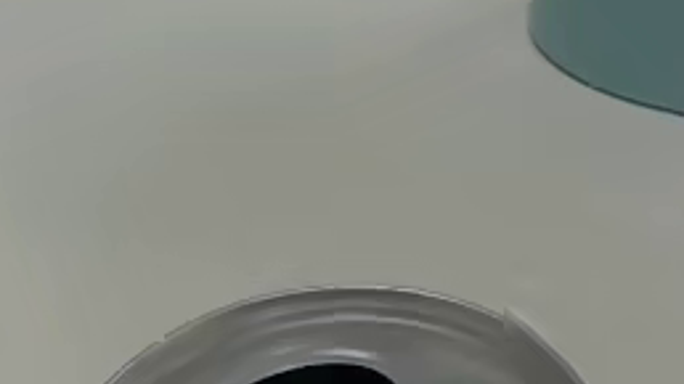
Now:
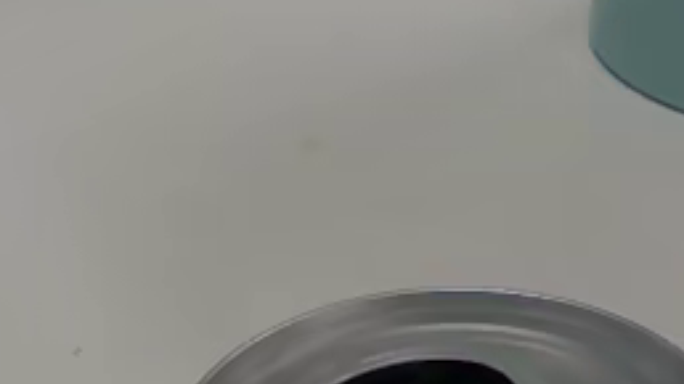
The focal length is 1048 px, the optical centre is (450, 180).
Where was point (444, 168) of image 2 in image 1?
[382, 152]
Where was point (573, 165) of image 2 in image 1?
[508, 148]
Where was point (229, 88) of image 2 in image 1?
[176, 79]
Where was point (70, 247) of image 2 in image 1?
[16, 233]
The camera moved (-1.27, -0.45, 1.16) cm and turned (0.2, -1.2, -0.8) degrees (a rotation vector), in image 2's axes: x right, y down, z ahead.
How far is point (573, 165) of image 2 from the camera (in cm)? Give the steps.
Match in image 1: (508, 148)
Lens distortion: small
With the camera's turn undone = (508, 148) rotated by (-0.2, 1.2, 0.8) degrees = (530, 153)
Parallax in x = 530 - 573 = -43 px
Pixels from centre = 530 - 450 = 80 px
Depth = (focal length · move right - pixels from centre · move ahead) / parallax = (1048 · (-1.27) - 80 · 1.16) / (-43) = (-1330.96 - 92.8) / (-43) = -1423.76 / (-43) = 33.1 cm
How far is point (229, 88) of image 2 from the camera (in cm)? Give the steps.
Match in image 1: (176, 79)
Lens distortion: small
With the camera's turn undone = (176, 79) rotated by (-0.2, 1.2, 0.8) degrees = (201, 80)
Parallax in x = 201 - 229 = -28 px
Pixels from centre = 201 - 450 = -249 px
Depth = (focal length · move right - pixels from centre · move ahead) / parallax = (1048 · (-1.27) - (-249) · 1.16) / (-28) = (-1330.96 - (-288.84)) / (-28) = -1042.12 / (-28) = 37.2 cm
